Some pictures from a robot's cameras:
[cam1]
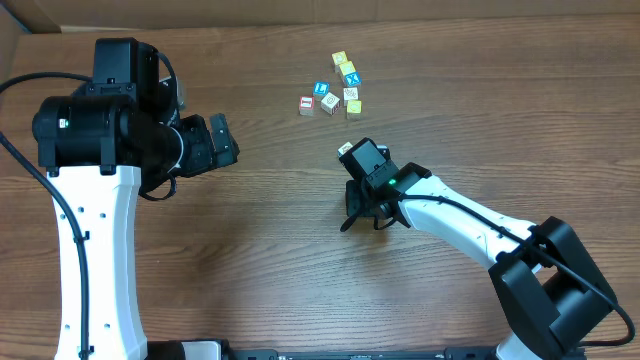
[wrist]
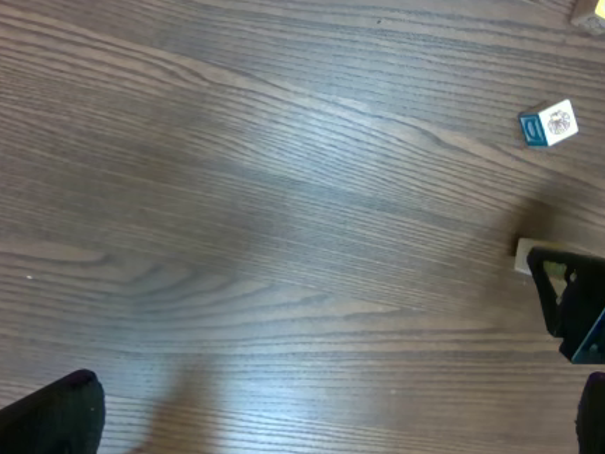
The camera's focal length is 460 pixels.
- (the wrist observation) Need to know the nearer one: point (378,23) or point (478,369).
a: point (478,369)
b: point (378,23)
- b
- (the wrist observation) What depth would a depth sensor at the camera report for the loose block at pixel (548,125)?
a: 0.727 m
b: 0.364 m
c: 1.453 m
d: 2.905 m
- b
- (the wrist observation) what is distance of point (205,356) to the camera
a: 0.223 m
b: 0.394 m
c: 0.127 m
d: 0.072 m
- b
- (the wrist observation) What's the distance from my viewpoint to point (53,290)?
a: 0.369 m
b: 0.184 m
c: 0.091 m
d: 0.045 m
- a
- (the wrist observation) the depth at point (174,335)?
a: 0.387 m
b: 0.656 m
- a
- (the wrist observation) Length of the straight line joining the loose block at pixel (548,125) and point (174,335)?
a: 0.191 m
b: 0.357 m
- b
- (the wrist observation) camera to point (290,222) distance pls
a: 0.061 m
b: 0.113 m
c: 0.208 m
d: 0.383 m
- d
